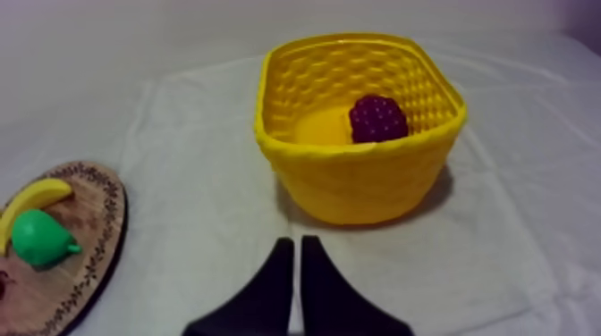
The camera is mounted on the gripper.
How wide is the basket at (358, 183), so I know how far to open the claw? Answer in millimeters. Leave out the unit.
158
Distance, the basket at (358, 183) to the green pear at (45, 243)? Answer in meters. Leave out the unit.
0.348
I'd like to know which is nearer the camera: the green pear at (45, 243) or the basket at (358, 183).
basket
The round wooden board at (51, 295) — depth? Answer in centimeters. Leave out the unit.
28.3
